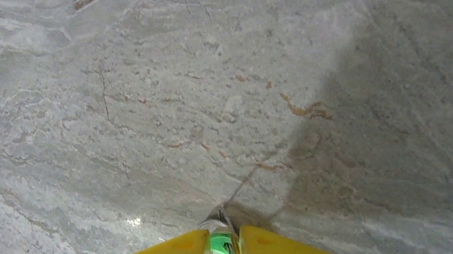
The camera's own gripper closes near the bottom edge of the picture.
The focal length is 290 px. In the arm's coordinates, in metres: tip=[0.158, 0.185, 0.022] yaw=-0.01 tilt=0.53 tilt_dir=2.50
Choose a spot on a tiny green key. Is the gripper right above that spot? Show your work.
Tiny green key: pixel (221, 243)
Where the gripper would land: (236, 230)
Offset right in the image ≈ -0.005 m
Offset up in the image ≈ -0.006 m
Image right, in the arm's axes = (cos(yaw), sin(yaw)) = (cos(-0.01), sin(-0.01)) = (1.000, -0.010)
Image up, in the arm's axes = (-sin(yaw), cos(yaw)) = (0.010, 1.000)
Move = offset right × image right + offset up × image up = -0.005 × (1.000, -0.010) + (-0.006) × (0.010, 1.000) = (-0.005, -0.006) m
Target = tip + move = (0.158, 0.185) + (-0.005, -0.006) = (0.153, 0.179) m
Distance to move = √((-0.005)² + (-0.006)²) = 0.008 m
Lined up (within 0.02 m)? 0.008 < 0.02, so yes
